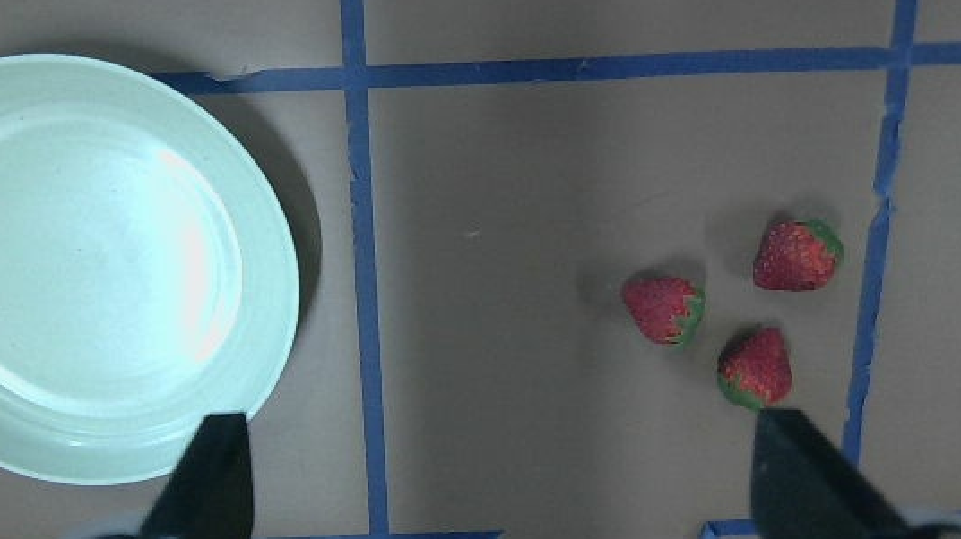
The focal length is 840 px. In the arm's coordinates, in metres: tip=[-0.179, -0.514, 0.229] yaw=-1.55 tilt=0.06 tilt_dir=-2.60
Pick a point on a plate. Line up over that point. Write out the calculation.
Plate: at (76, 265)
Spot straight below the gripper: (461, 189)
Error right in the picture ≈ -0.177 m
Error up in the picture ≈ -0.030 m
Picture right, in the arm's axes = (cos(yaw), sin(yaw)) = (cos(-1.55), sin(-1.55)) = (0.021, -1.000)
Picture up, in the arm's axes = (-sin(yaw), cos(yaw)) = (1.000, 0.021)
Move = error right * picture right + error up * picture up = -0.177 * (0.021, -1.000) + (-0.030) * (1.000, 0.021) = (-0.034, 0.176) m
New position = tip + move = (-0.179, -0.514) + (-0.034, 0.176) = (-0.213, -0.338) m
Length of the move = sqrt((-0.034)^2 + 0.176^2) = 0.179 m
Lined up before moving (within 0.02 m)? 0.179 >= 0.02, so no
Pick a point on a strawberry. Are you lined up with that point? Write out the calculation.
Strawberry: at (802, 253)
Spot straight below the gripper: (461, 189)
Error right in the picture ≈ 0.146 m
Error up in the picture ≈ -0.027 m
Picture right, in the arm's axes = (cos(yaw), sin(yaw)) = (cos(-1.55), sin(-1.55)) = (0.021, -1.000)
Picture up, in the arm's axes = (-sin(yaw), cos(yaw)) = (1.000, 0.021)
Move = error right * picture right + error up * picture up = 0.146 * (0.021, -1.000) + (-0.027) * (1.000, 0.021) = (-0.024, -0.147) m
New position = tip + move = (-0.179, -0.514) + (-0.024, -0.147) = (-0.203, -0.661) m
Length of the move = sqrt((-0.024)^2 + (-0.147)^2) = 0.149 m
Lined up (within 0.02 m)? 0.149 >= 0.02, so no
